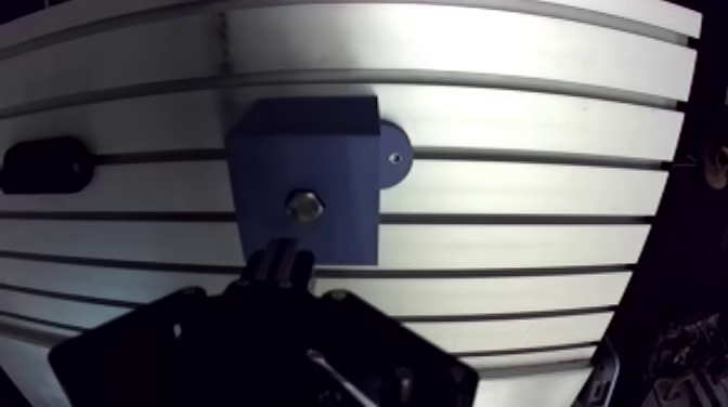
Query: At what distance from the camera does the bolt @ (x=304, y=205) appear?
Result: 8.0 in.
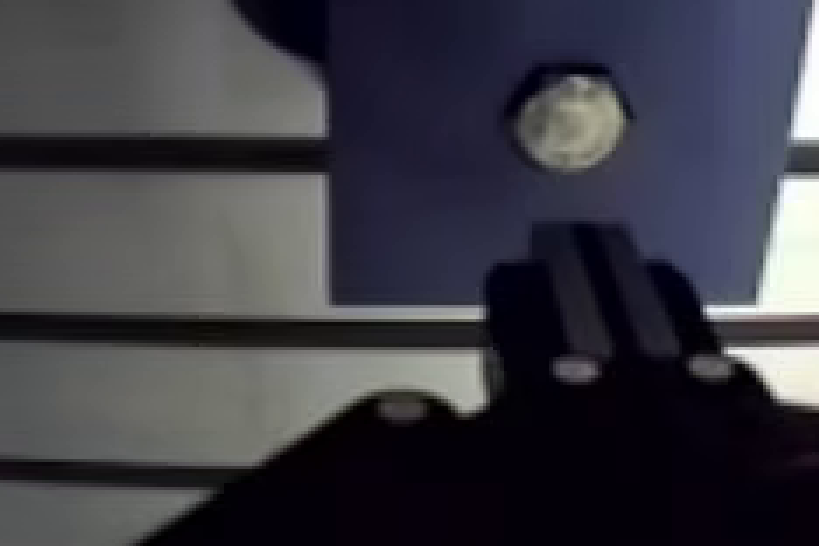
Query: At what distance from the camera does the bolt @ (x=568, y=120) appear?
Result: 8.1 in.
